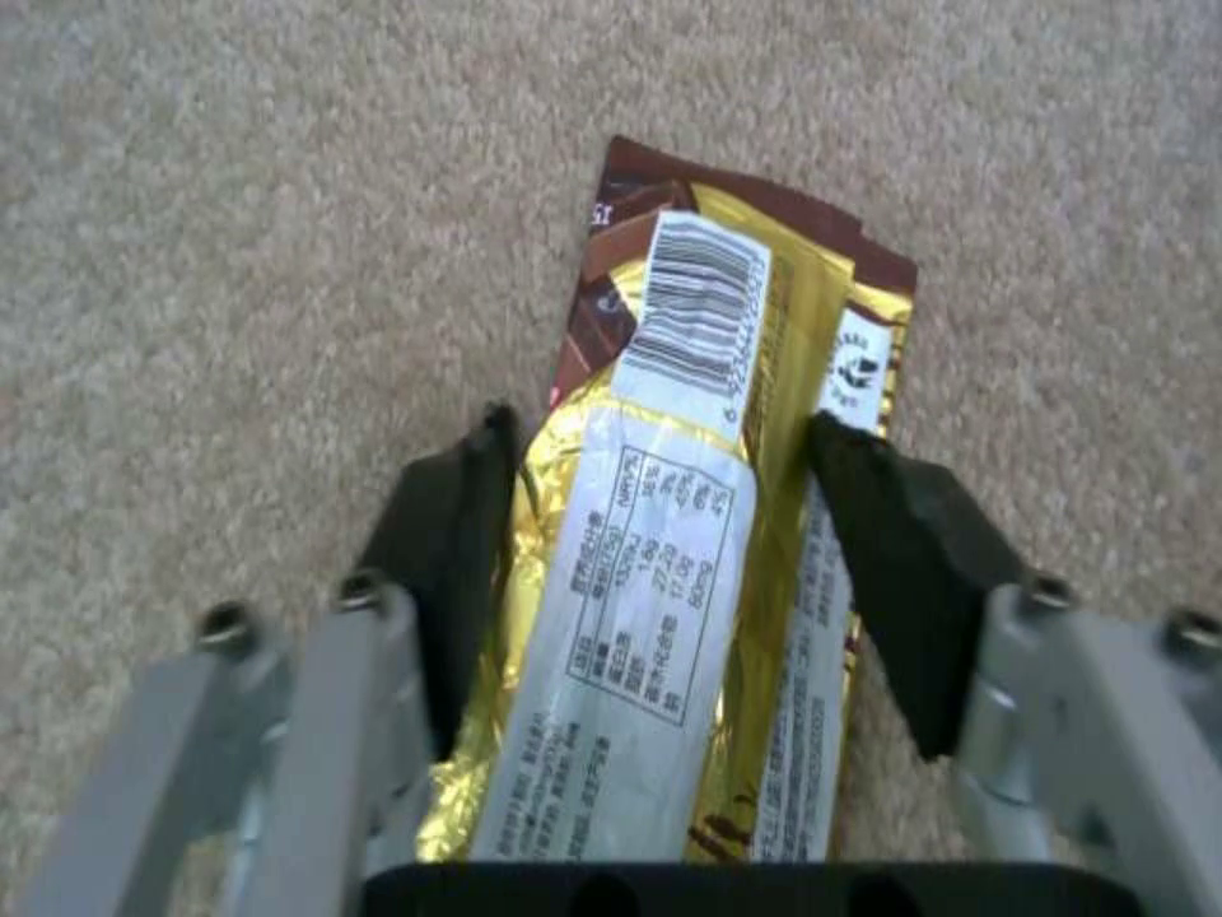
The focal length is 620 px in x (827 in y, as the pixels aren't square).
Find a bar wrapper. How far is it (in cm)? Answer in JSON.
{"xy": [621, 727], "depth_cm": 10.3}
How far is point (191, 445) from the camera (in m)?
0.119
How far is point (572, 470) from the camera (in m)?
0.112
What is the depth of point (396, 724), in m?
0.075
